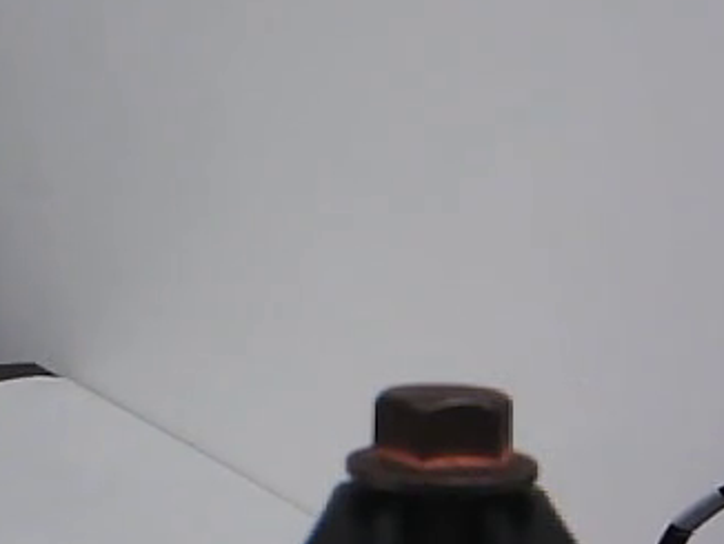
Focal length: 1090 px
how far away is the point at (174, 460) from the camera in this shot 82.2 centimeters
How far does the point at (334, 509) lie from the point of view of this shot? 10.8 centimeters
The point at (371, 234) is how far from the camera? 77.0 centimeters
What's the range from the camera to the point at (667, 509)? 67.2 centimeters
